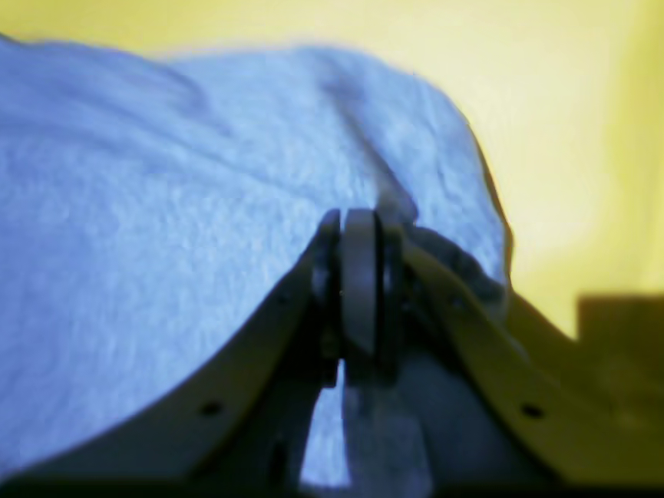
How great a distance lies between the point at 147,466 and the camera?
1.95 inches

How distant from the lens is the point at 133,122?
193mm

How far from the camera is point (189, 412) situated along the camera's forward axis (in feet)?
0.195

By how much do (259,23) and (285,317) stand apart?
16.4 centimetres

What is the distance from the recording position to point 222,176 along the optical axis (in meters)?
0.174

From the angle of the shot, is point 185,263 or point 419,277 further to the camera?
point 185,263

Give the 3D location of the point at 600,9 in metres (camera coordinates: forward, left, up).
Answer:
(0.141, -0.094, 0.084)

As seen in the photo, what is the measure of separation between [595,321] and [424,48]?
0.390 ft

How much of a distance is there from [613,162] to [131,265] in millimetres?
192

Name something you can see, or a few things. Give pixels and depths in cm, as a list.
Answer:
- table (640,91): 13.4 cm
- shirt (103,206): 19.4 cm

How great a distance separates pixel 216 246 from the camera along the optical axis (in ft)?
0.561

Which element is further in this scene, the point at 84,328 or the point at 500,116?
the point at 84,328

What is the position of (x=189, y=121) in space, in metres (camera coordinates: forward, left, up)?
(0.185, 0.060, 0.054)

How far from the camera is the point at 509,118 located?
0.150m

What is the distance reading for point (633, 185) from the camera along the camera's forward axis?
0.435ft

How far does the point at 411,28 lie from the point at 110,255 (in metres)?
0.159

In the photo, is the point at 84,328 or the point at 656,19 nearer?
the point at 656,19

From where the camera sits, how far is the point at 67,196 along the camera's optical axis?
7.87 inches
